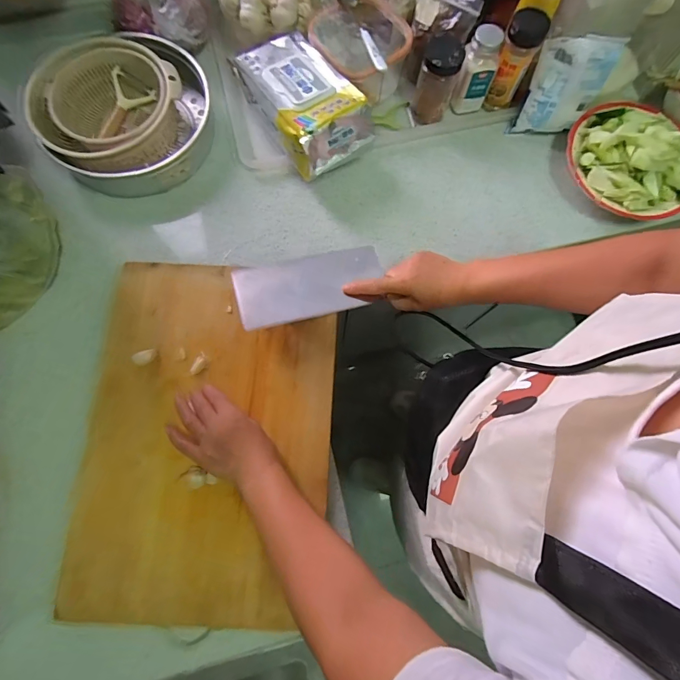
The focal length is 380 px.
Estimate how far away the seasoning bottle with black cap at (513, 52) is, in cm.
60.7
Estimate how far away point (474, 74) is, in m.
0.59
